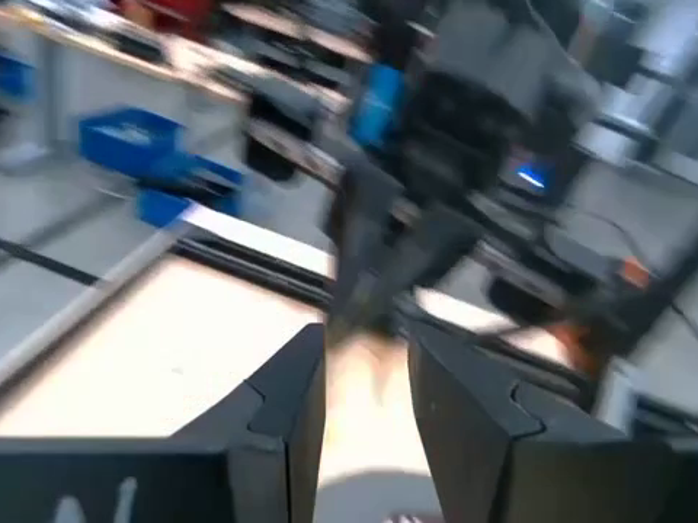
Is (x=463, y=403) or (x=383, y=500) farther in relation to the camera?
(x=383, y=500)

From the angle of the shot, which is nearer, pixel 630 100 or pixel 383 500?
pixel 383 500

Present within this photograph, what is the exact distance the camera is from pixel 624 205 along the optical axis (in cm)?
463.6

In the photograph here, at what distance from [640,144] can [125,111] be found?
4224mm

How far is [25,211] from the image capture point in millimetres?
2133

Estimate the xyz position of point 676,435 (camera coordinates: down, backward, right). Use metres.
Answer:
(0.276, -0.764, 0.520)

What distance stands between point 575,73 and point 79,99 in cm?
367.5

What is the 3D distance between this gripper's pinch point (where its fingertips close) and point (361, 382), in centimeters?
58.1

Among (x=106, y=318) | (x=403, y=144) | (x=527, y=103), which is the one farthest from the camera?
(x=106, y=318)

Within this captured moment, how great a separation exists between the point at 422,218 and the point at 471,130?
0.153 ft

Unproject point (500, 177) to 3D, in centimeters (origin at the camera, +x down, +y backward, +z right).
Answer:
(-3.8, -21.6, 6.8)

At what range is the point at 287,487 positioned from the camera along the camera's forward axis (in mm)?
60

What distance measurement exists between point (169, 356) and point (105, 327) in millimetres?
96

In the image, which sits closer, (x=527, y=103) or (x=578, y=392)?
(x=527, y=103)

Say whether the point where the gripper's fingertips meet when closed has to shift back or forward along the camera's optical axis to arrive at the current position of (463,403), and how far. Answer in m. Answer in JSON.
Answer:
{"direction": "back", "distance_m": 0.035}

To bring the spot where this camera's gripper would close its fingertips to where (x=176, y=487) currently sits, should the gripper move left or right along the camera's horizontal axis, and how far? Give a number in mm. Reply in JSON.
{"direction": "left", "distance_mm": 17}

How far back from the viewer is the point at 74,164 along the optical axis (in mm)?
2634

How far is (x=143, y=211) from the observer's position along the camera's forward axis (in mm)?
2329

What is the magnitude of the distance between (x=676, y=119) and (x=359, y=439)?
16.211 feet

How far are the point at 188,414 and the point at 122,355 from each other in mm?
122

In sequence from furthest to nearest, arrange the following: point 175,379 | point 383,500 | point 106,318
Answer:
1. point 106,318
2. point 175,379
3. point 383,500

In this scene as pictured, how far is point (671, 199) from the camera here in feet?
16.12

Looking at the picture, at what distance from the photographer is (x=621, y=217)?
174.44 inches

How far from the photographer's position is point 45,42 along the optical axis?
233.0 centimetres

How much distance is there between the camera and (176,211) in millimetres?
2317

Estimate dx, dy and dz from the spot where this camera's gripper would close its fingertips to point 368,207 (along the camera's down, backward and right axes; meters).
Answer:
(-0.043, -0.092, 0.003)

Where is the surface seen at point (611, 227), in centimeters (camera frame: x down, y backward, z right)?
(-30.3, -427.6, 232.4)
